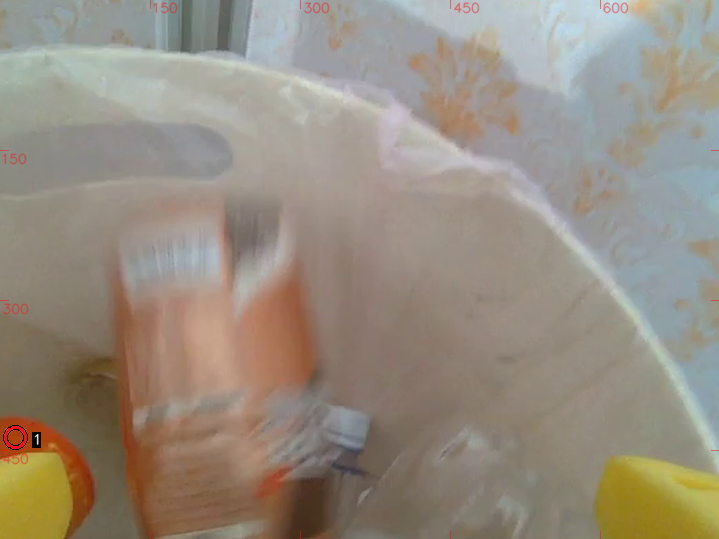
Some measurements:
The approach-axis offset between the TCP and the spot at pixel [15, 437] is 90 millimeters.
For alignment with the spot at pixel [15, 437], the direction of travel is left.
